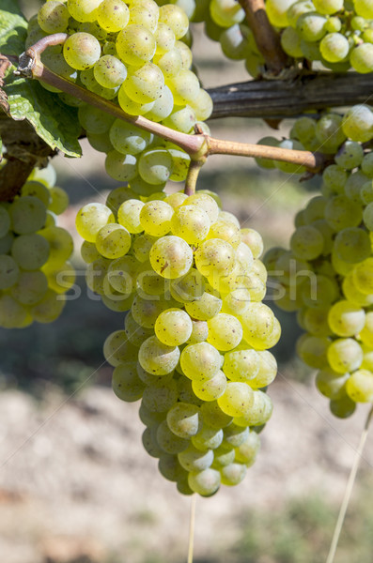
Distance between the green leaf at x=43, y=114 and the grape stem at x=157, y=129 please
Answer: 42 millimetres.
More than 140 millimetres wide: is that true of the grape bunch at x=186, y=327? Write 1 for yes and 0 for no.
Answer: 0
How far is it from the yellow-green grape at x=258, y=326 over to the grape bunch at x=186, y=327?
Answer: 32 millimetres.
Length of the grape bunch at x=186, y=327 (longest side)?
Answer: 108 millimetres.
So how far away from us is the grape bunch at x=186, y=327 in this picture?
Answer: 301 millimetres.
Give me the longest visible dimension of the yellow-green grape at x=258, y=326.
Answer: 18 millimetres.
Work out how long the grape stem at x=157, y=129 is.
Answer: 114 millimetres.
